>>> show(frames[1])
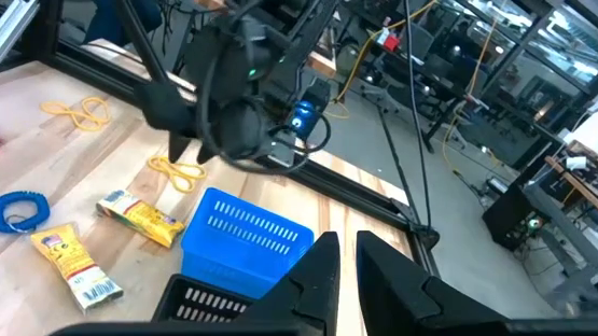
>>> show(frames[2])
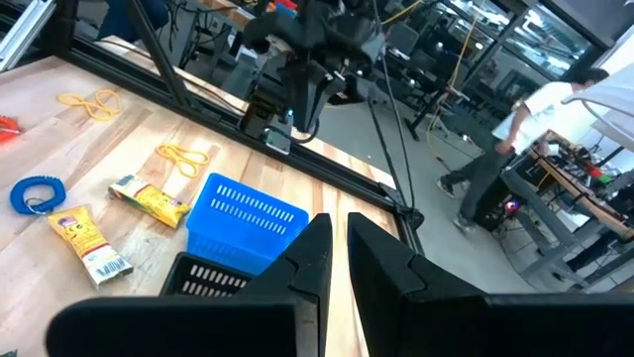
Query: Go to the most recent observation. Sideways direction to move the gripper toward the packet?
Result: left
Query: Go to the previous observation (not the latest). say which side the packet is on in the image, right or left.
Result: left
